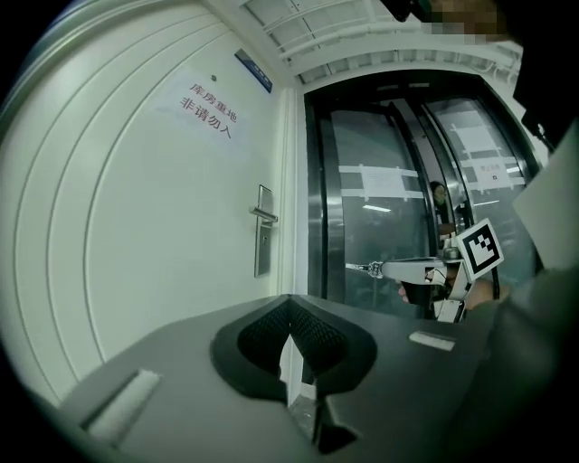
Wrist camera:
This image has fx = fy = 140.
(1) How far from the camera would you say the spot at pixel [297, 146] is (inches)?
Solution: Looking through the camera, the spot at pixel [297, 146] is about 26 in away.
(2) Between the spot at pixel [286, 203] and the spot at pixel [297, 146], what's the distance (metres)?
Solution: Measured point to point, the spot at pixel [286, 203] and the spot at pixel [297, 146] are 0.34 m apart.
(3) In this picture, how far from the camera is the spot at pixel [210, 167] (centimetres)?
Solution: Looking through the camera, the spot at pixel [210, 167] is about 31 cm away.
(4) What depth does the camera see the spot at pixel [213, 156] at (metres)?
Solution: The distance between the lens and the spot at pixel [213, 156] is 0.31 m.
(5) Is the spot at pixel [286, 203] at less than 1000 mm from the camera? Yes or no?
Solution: yes
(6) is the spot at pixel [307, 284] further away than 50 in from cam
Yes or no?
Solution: no
